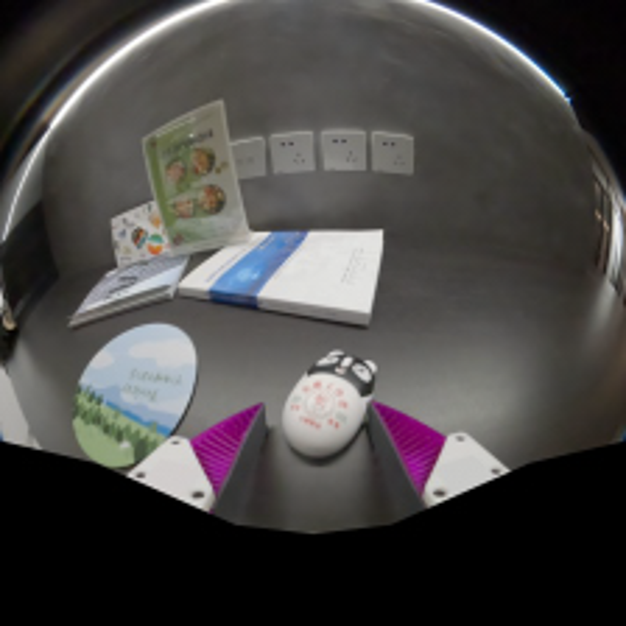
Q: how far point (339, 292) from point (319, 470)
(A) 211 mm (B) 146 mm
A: (A) 211 mm
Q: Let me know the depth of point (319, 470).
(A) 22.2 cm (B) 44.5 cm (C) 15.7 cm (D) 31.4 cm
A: (C) 15.7 cm
